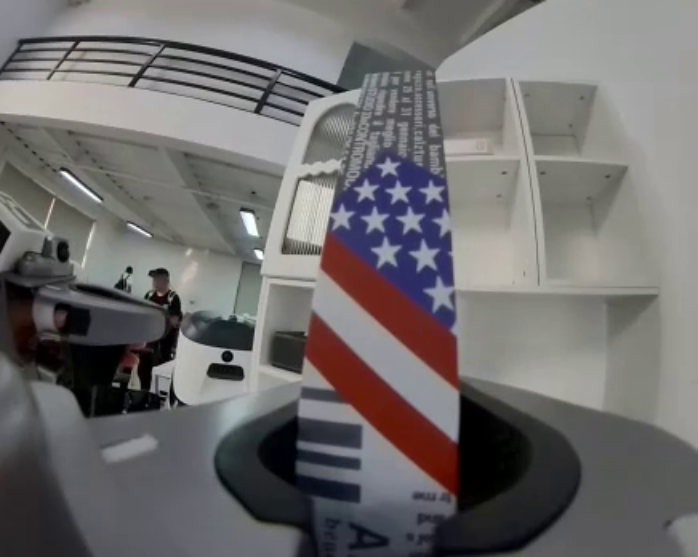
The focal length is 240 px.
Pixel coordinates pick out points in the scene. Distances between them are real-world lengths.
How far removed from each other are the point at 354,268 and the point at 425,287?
0.02m

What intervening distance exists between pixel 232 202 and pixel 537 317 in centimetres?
403.3

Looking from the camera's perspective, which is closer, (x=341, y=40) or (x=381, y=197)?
(x=381, y=197)

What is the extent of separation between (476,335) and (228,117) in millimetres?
2734

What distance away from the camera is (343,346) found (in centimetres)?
7.2

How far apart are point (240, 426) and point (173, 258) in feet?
22.12

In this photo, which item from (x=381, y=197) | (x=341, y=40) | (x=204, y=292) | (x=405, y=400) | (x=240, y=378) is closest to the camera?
(x=405, y=400)

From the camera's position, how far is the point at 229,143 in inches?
80.48

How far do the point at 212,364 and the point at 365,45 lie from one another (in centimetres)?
423.8

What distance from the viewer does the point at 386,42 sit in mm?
2549

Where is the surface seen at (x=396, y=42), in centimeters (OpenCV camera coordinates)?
(52.1, -343.9, 256.4)

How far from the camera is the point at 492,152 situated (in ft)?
1.54

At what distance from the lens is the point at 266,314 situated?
689 mm

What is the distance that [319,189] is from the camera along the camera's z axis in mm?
671

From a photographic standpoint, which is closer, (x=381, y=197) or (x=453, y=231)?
(x=381, y=197)

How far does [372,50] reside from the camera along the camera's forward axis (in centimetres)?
278.3

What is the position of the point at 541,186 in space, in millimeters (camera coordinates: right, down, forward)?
(516, -249, 496)

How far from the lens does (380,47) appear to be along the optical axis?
2669mm

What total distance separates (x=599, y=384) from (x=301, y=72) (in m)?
3.68

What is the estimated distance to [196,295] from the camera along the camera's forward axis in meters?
5.37

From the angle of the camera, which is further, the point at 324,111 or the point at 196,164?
the point at 196,164

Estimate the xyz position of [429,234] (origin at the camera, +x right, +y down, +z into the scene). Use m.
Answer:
(0.027, -0.015, 0.079)

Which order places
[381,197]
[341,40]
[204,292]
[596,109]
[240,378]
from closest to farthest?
1. [381,197]
2. [596,109]
3. [240,378]
4. [341,40]
5. [204,292]
